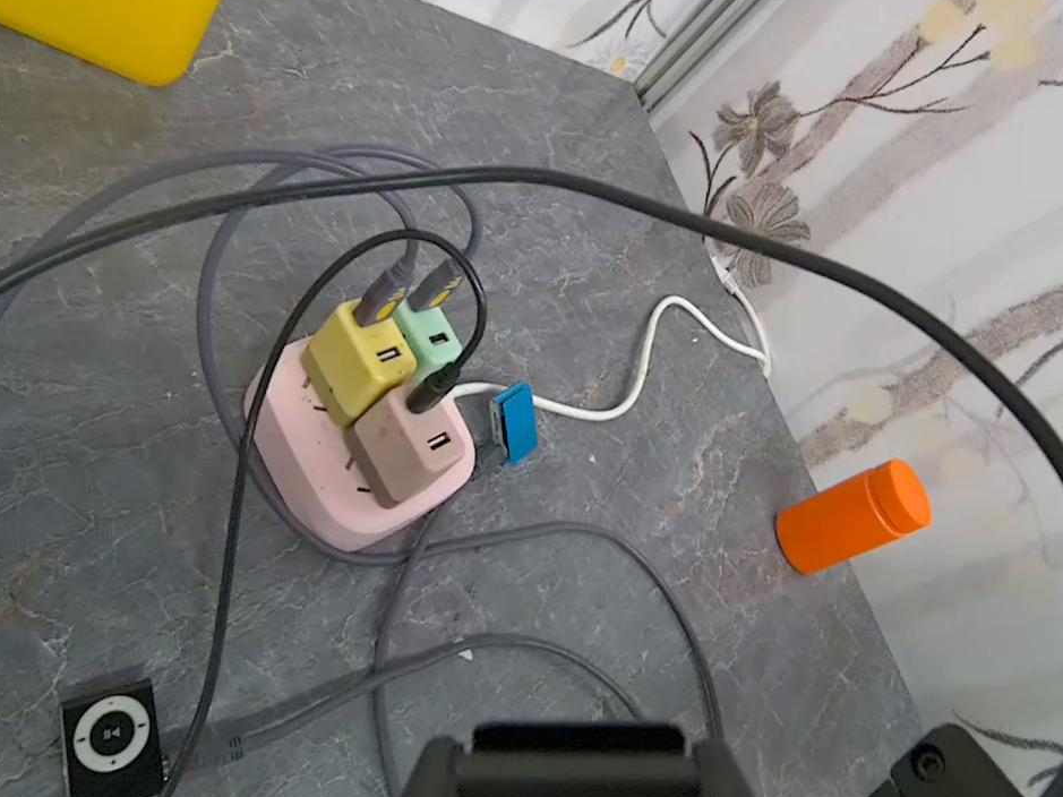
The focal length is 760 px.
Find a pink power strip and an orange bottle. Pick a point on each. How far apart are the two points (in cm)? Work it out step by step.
Pink power strip: at (302, 450), depth: about 34.2 cm
Orange bottle: at (868, 511), depth: about 57.9 cm
Difference across the image: about 35.4 cm
Depth difference = 57.9 - 34.2 = 23.7 cm
Distance = sqrt(difference across the image^2 + depth difference^2) = sqrt(35.4^2 + 23.7^2) = 42.6 cm
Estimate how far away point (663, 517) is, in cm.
54.2
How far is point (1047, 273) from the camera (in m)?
0.654
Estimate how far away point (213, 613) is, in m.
0.315
